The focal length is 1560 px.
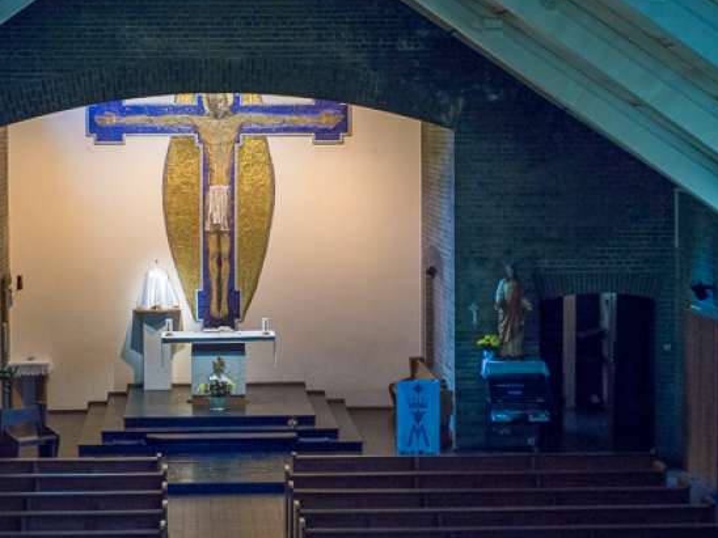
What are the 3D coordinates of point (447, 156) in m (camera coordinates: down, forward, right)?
(-1.31, 18.13, 1.02)

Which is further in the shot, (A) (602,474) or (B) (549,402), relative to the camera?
(B) (549,402)

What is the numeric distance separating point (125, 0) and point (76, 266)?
188 inches

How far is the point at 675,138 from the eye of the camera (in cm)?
1457

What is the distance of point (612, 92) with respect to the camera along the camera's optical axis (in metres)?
14.4

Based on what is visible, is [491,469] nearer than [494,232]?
Yes

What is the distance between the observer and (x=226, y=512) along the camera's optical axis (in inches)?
615

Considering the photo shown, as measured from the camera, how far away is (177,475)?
16.8 m

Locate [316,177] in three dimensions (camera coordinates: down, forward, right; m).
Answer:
(-1.22, 20.69, -0.57)

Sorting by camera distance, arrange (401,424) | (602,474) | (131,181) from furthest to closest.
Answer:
1. (131,181)
2. (401,424)
3. (602,474)

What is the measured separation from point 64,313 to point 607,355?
7.12 m

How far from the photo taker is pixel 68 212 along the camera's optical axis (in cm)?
2037

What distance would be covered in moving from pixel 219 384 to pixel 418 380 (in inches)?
113

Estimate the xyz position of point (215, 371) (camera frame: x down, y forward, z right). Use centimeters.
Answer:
(125, 1902, -175)

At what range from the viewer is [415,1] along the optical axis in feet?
50.6

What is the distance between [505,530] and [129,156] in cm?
987

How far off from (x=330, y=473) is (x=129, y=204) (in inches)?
291

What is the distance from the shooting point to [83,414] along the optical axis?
20441mm

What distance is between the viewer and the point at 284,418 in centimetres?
1857

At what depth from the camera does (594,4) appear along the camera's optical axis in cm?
1188

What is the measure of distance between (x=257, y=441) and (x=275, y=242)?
3.55 metres

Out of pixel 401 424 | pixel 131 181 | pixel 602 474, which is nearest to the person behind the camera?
pixel 602 474

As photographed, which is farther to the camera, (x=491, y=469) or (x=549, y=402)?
(x=549, y=402)
